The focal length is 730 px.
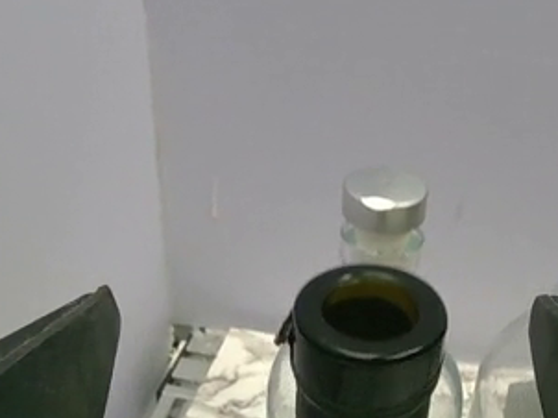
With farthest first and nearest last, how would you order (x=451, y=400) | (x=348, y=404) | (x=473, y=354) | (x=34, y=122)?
(x=473, y=354) → (x=34, y=122) → (x=451, y=400) → (x=348, y=404)

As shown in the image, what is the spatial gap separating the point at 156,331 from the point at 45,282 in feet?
0.594

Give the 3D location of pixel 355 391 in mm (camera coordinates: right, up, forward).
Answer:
(14, -33, 128)

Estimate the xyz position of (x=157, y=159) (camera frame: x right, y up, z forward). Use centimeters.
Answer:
(-8.4, 3.4, 52.1)

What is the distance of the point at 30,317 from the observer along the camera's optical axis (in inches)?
14.84

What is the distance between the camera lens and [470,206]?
0.483 meters

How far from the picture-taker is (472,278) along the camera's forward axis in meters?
0.510

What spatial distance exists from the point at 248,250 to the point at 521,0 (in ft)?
0.855

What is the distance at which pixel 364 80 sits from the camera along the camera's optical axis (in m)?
0.458

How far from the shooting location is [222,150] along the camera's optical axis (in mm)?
508

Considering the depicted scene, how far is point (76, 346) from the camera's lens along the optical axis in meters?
0.132

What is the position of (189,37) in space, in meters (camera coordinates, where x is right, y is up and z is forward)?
(-0.056, 0.109, 0.473)

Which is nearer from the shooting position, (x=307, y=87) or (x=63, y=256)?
(x=63, y=256)

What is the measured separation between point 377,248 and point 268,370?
0.913 ft

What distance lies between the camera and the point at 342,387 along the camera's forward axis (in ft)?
0.422

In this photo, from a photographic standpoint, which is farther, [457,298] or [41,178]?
[457,298]

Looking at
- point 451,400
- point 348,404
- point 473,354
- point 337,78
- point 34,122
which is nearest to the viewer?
point 348,404

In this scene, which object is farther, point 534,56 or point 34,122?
point 534,56

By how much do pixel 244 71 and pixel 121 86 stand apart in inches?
3.10

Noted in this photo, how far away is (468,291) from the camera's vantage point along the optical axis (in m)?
0.516

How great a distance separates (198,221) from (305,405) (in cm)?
40.8

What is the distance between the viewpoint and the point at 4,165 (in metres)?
0.340

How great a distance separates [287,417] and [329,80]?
0.227 metres
